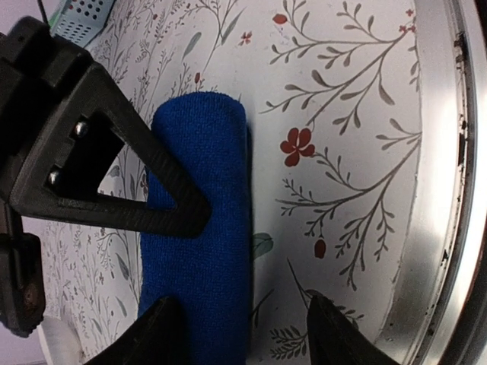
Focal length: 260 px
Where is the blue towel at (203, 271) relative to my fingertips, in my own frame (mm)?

Left by 16 mm / up by 8 mm / forward by 14 mm.

